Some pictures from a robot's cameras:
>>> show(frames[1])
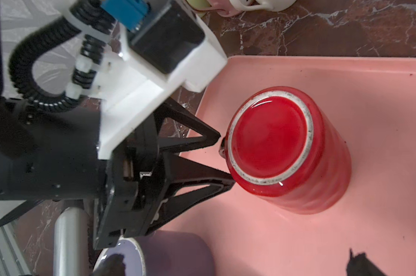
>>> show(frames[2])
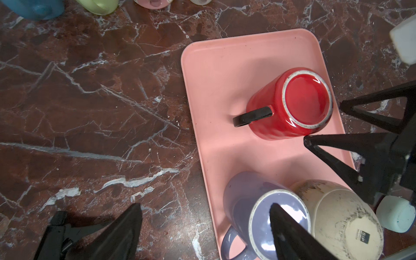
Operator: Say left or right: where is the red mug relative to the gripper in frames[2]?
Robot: Right
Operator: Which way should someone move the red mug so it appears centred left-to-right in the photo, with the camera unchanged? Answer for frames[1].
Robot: Left
